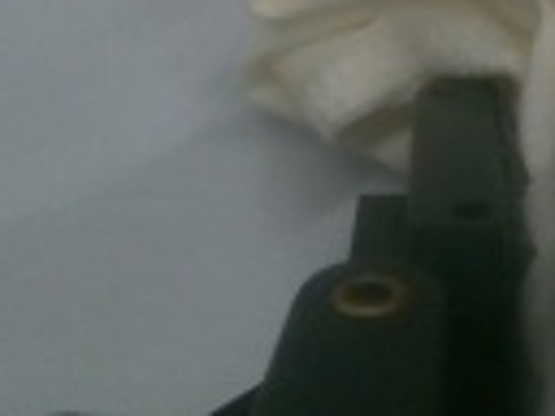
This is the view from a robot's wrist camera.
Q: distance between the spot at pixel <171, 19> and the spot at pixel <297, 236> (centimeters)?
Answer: 3.1 centimeters
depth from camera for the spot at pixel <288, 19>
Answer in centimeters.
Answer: 9.2 centimeters
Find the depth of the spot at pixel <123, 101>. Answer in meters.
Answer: 0.111 meters
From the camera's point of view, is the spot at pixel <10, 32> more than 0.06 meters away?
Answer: yep
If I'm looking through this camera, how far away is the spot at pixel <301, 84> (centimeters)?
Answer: 9.2 centimeters
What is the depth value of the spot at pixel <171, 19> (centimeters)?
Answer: 11.5 centimeters
